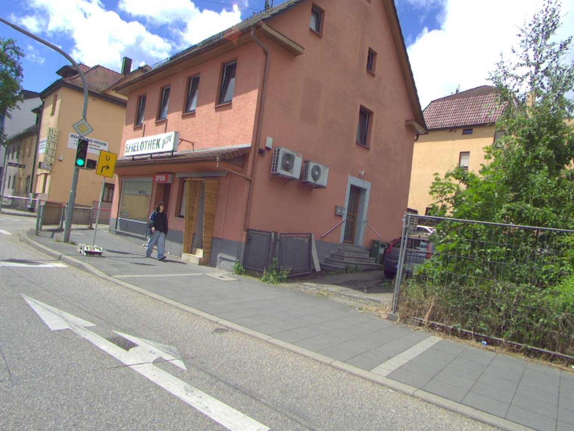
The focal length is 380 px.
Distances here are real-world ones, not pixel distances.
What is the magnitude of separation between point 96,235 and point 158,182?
4.51 m

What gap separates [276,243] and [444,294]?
4.72 m

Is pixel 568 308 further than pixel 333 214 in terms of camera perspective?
No

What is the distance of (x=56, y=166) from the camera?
26367 mm

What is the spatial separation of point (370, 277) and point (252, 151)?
17.4 feet

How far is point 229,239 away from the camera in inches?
429

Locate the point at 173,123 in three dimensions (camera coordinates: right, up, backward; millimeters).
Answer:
(-4125, 3251, -14402)

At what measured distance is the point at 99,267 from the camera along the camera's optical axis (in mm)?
8727

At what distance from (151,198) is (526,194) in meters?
12.5

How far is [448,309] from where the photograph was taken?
654 centimetres

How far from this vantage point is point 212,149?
1219cm

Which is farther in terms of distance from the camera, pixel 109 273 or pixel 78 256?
pixel 78 256

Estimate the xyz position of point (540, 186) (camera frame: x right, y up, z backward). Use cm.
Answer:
(506, 56, -743)

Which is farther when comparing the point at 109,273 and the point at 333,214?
the point at 333,214

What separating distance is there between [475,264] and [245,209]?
6.16 meters

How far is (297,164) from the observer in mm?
11280

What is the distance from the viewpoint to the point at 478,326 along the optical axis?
247 inches

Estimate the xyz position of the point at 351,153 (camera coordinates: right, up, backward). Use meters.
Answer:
(2.31, 2.15, -13.76)

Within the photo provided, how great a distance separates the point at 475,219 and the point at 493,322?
6.44ft

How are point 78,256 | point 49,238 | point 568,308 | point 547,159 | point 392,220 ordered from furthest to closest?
point 392,220, point 49,238, point 78,256, point 547,159, point 568,308

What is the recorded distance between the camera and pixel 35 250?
10.7 metres

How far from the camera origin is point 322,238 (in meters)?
13.0

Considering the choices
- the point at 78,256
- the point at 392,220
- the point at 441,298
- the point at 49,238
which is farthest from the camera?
the point at 392,220
